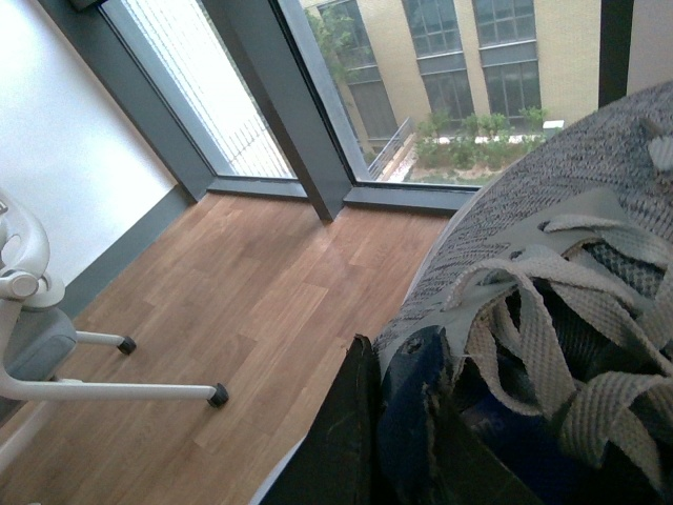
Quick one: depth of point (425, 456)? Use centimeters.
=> 6.3cm.
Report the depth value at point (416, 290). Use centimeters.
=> 12.2cm.
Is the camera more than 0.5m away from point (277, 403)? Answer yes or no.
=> Yes.
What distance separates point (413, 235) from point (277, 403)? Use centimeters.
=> 59.8cm.
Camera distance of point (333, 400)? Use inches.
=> 2.9in.
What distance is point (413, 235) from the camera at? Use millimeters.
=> 1223mm.
